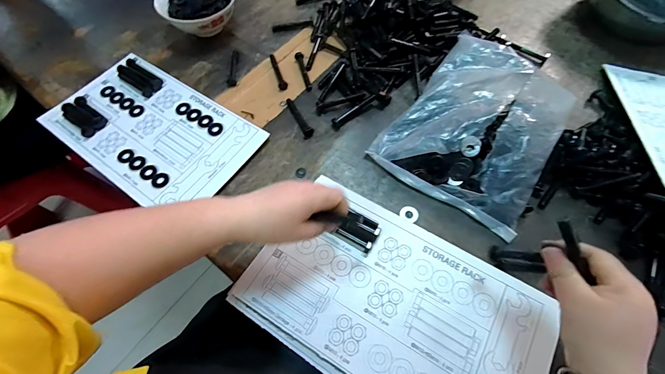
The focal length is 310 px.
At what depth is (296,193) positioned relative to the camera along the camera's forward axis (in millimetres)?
297

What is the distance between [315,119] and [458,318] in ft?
1.12

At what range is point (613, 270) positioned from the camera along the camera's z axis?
23.9cm

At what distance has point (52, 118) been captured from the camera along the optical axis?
0.50m

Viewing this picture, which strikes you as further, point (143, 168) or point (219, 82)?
point (219, 82)

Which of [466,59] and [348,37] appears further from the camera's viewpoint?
[348,37]

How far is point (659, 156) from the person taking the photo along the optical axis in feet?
1.32

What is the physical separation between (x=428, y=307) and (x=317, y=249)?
14.6cm

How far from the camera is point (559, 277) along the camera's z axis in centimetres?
25.9

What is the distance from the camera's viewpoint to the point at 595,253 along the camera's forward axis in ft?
0.83

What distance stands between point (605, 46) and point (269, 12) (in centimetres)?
63.2

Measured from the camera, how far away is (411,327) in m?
0.35

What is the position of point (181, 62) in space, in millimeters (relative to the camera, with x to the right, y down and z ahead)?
(-274, -226, 565)

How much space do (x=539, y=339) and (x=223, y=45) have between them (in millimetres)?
667

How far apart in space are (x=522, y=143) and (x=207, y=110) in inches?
18.33

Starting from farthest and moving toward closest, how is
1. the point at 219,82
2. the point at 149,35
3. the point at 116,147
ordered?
the point at 149,35, the point at 219,82, the point at 116,147

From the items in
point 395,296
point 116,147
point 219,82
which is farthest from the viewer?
point 219,82

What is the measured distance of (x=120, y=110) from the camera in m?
0.52

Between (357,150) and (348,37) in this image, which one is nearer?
(357,150)

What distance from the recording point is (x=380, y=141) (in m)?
0.45

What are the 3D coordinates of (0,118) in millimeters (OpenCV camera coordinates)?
(-666, -138, 624)

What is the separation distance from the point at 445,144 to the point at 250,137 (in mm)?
284

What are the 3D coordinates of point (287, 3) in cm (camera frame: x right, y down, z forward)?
(-9.3, -37.7, 63.8)
